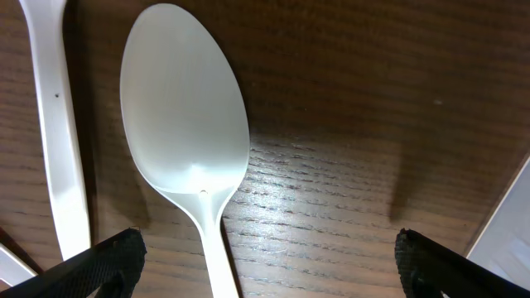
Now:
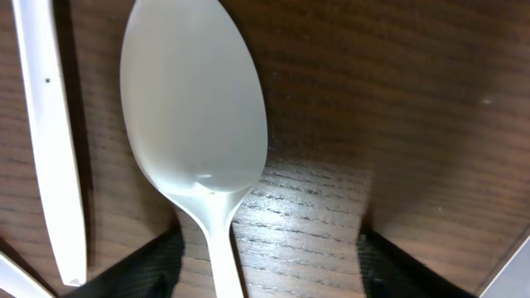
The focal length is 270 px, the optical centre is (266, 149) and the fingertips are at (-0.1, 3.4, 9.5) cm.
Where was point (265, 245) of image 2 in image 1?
[254, 238]
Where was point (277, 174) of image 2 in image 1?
[261, 172]
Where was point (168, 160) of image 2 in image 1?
[162, 161]
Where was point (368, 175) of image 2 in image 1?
[342, 170]
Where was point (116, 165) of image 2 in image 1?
[117, 169]
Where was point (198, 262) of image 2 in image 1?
[193, 257]
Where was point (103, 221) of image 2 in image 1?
[105, 220]
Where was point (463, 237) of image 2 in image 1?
[432, 224]
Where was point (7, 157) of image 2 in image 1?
[18, 165]
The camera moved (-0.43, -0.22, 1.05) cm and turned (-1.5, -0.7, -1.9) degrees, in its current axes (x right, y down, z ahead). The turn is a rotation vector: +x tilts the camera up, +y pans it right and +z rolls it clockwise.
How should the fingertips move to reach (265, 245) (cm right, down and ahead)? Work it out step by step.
Match in image 1: (254, 238)
Lens distortion: small
With the camera's turn undone = (254, 238) rotated by (1.5, 0.7, 1.9) degrees = (255, 230)
Disparity in y = 230 - 245 = -15 px
Pixels from centre = 230 - 149 = 81 px
Depth = (focal length × move down - pixels from centre × move ahead) / disparity = (270 × (-0.22) - 81 × 1.05) / (-15) = (-59.4 - 85.05) / (-15) = -144.45 / (-15) = 9.6 cm
Right of the camera = (x - centre x) × depth / focal length = (265 - 266) × 9.6 / 270 = 0.0 cm
Down from the camera = (y - centre y) × depth / focal length = (245 - 149) × 9.6 / 270 = 3.4 cm
From the fingertips = (right, down, depth) - fingertips = (0.0, 3.4, 9.6) - (-0.1, 3.4, 9.5) = (0.1, 0.0, 0.1) cm
If I closed now, would that point be between the fingertips? yes
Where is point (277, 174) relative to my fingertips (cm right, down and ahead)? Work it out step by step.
Match in image 1: (261, 172)
Lens distortion: small, but the parallax is too slight for a reliable depth
Depth by eye ≈ 8.1 cm
Right of the camera = (x - centre x) × depth / focal length = (277 - 266) × 8.1 / 270 = 0.3 cm
Down from the camera = (y - centre y) × depth / focal length = (174 - 149) × 8.1 / 270 = 0.8 cm
From the fingertips = (right, down, depth) - fingertips = (0.3, 0.8, 8.1) - (-0.1, 3.4, 9.5) = (0.4, -2.6, -1.4) cm
If I closed now, would that point be between the fingertips? no
